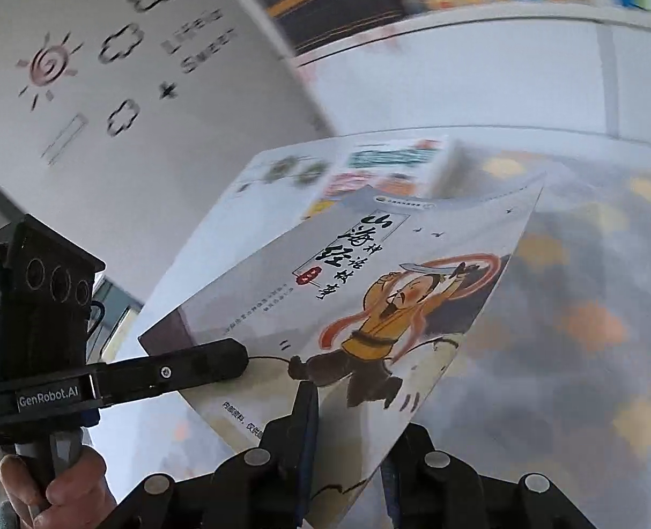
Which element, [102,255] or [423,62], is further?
[102,255]

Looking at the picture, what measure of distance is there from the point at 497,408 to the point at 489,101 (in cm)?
41.5

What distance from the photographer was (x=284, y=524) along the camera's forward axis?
0.058m

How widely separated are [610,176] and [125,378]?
0.465m

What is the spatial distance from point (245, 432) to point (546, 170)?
402 millimetres

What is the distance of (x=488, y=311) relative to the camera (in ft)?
0.839

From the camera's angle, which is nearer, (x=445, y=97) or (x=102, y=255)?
(x=445, y=97)

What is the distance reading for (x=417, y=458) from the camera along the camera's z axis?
70 mm

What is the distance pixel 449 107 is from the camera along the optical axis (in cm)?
44.9

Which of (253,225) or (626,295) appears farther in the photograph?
(253,225)

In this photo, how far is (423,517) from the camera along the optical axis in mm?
54

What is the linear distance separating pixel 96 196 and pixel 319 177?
3.919 ft

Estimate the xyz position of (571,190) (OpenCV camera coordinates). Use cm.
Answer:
(26.7, -9.3, 28.4)

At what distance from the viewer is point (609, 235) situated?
9.02 inches

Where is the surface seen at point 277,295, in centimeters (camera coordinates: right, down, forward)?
(-2.6, 1.7, 17.9)

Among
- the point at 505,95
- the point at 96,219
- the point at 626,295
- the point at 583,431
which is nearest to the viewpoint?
the point at 583,431

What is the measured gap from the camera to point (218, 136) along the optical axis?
1569 millimetres

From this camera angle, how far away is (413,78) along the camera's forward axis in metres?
0.437

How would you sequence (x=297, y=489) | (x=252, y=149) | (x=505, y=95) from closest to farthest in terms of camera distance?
(x=297, y=489) < (x=505, y=95) < (x=252, y=149)

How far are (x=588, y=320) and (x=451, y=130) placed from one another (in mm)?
363

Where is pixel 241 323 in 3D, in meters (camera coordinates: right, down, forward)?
(-0.045, 0.030, 0.168)

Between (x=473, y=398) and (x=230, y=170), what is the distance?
5.500 feet

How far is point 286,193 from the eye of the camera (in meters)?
0.589
